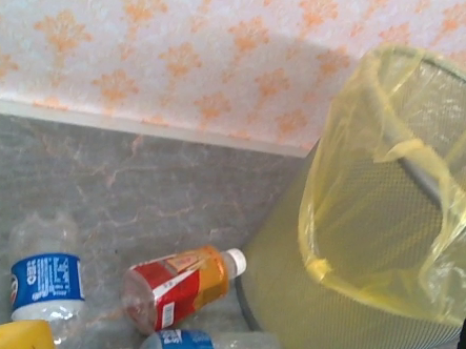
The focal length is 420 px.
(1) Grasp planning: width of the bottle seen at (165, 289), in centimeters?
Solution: 5.6 centimeters.
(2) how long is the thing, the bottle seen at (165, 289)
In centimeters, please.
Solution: 13.6 centimeters.
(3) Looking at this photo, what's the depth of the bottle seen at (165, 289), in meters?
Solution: 0.371 meters.
